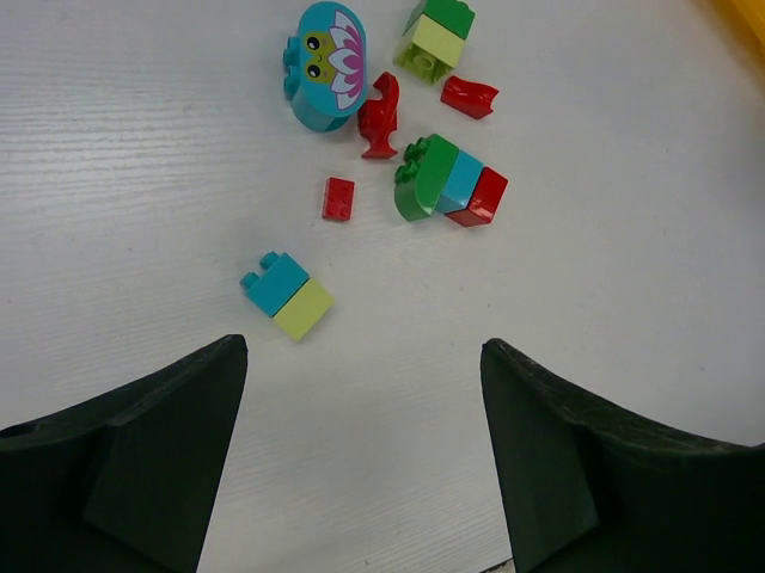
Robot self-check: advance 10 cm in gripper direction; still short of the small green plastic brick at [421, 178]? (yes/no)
Yes.
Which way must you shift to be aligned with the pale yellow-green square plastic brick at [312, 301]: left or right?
Left.
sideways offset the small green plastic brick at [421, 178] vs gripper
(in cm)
3.0 cm right.
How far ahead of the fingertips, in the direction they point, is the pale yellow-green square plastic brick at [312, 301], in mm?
77 mm.
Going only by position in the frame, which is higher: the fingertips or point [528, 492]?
The fingertips.
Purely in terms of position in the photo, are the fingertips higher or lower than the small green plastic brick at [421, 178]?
Lower.
